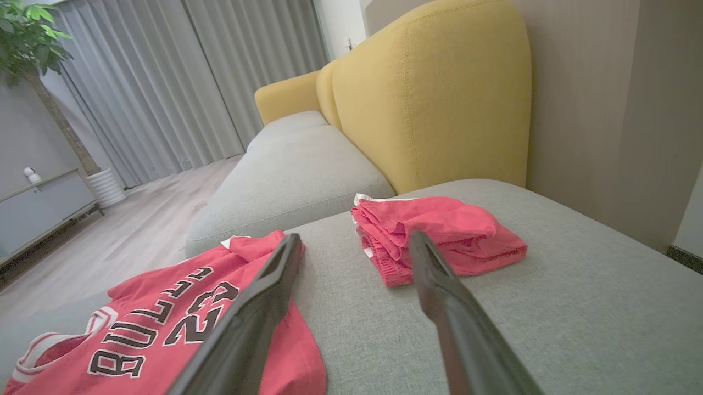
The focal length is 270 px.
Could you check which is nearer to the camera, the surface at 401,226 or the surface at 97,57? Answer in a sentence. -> Between the surface at 97,57 and the surface at 401,226, the nearer to the camera turns out to be the surface at 401,226.
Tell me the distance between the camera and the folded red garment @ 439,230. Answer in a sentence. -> The z-distance from the camera to the folded red garment @ 439,230 is 26.7 cm.
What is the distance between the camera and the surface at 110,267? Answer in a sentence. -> The scene depth at the surface at 110,267 is 147.9 cm.
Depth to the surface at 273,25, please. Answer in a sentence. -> The surface at 273,25 is at a depth of 313.6 cm.
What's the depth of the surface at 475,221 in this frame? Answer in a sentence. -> Along the camera's viewing axis, the surface at 475,221 is 29.7 cm out.
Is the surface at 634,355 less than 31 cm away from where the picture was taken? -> yes
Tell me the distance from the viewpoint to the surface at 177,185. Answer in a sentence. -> Seen from the camera, the surface at 177,185 lies at a depth of 299.5 cm.
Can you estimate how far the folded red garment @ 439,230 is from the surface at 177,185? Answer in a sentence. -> Going straight from the surface at 177,185 to the folded red garment @ 439,230 covers 342.8 cm.
